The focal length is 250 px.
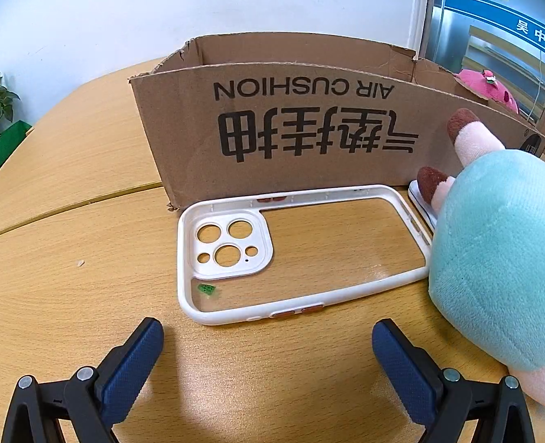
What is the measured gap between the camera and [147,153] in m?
0.21

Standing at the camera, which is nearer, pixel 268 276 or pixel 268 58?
pixel 268 276

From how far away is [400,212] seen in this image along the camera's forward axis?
16.2 cm

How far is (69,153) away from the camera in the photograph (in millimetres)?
238

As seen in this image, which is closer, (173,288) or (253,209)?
(173,288)

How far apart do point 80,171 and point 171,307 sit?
0.20 metres

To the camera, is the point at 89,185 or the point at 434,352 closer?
the point at 434,352

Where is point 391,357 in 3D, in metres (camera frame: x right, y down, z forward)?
(0.048, 0.053, 0.081)

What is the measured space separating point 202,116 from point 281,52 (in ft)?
1.06

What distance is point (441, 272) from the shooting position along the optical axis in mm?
96

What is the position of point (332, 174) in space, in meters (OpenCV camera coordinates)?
(0.040, -0.032, 0.163)

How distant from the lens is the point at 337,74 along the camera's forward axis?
0.11 m

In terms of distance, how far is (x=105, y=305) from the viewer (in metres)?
0.12

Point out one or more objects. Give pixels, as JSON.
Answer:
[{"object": "wooden table", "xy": [47, 293]}]

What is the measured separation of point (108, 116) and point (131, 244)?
29.0 centimetres

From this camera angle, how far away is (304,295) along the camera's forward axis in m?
0.12

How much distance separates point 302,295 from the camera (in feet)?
0.40

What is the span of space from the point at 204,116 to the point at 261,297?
0.10 metres
